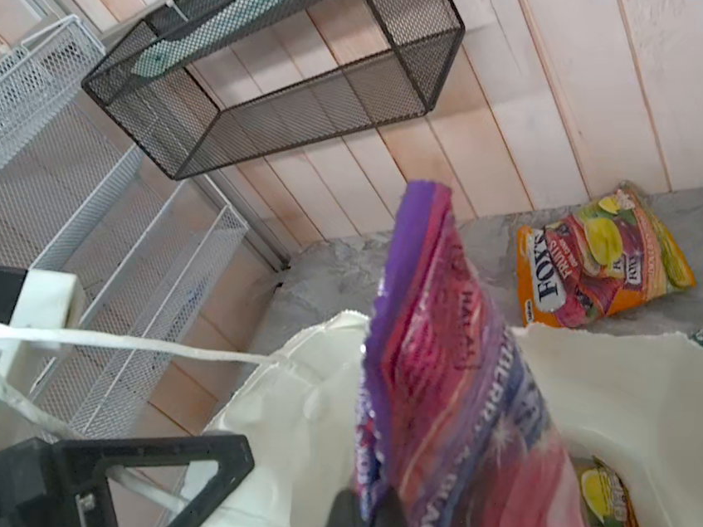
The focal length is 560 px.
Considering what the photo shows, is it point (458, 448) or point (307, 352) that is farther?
point (307, 352)

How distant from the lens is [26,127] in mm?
535

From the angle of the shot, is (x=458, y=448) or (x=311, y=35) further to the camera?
(x=311, y=35)

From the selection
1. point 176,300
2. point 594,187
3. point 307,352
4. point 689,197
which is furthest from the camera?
point 176,300

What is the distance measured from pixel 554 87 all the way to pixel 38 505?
1.634ft

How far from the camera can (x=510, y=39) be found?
0.499 meters

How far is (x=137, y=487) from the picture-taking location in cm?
24.8

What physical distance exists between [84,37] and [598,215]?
1.974 feet

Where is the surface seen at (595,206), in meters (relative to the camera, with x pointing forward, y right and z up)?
(0.550, 0.246, 0.056)

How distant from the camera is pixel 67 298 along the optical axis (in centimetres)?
25.3

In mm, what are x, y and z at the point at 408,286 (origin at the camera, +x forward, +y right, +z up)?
(101, 10, -3)

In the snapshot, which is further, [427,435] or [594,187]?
[594,187]

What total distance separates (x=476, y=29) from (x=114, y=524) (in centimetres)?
45.9

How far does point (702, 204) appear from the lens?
523mm

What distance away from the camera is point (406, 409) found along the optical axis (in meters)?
0.098

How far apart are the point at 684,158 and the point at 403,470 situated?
54.3cm

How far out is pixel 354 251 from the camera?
786mm

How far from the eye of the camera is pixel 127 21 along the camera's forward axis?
611 mm

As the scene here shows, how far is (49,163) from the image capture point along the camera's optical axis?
64.8cm

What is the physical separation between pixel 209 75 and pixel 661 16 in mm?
495

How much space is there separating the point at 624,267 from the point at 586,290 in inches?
1.51

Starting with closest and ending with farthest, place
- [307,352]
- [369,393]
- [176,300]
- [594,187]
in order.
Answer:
[369,393] < [307,352] < [594,187] < [176,300]

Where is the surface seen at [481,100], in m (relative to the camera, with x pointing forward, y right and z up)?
(0.560, 0.135, 0.161)
